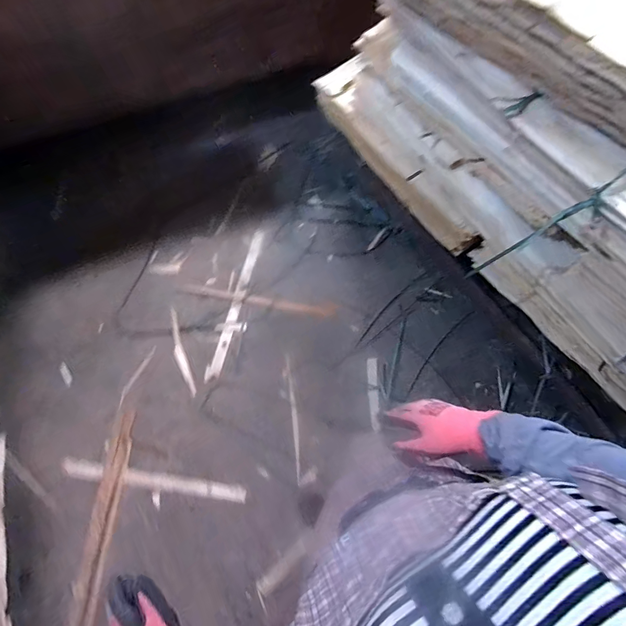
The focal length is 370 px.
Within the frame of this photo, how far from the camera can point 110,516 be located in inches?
45.84

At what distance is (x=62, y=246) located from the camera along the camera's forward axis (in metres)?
1.422

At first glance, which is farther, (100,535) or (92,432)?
(92,432)

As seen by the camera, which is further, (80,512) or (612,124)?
(80,512)

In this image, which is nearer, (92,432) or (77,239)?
(92,432)

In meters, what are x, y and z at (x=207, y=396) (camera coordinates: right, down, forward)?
(-0.371, 0.295, 1.294)

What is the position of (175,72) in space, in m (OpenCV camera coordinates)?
(-0.544, -0.951, 1.453)

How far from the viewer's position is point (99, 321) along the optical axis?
1365 mm

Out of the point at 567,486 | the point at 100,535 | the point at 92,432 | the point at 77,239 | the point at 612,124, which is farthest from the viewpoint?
the point at 77,239

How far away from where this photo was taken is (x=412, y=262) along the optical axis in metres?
1.453

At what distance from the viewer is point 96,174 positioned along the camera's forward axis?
4.906ft

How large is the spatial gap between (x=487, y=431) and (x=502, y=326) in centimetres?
91.2

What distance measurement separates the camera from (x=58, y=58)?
130.9 cm

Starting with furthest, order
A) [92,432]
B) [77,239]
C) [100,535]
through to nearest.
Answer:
[77,239] → [92,432] → [100,535]

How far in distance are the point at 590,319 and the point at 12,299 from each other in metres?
1.704

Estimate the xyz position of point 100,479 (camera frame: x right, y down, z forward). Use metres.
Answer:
(-0.705, 0.553, 1.217)

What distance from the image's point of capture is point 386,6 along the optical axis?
76.2cm

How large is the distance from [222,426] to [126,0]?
1519mm

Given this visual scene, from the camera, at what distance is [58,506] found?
1094 mm

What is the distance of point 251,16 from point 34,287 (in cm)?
126.4

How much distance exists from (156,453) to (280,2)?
1650 mm

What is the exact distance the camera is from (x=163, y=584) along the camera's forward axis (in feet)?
3.602

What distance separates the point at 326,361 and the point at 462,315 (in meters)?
0.532
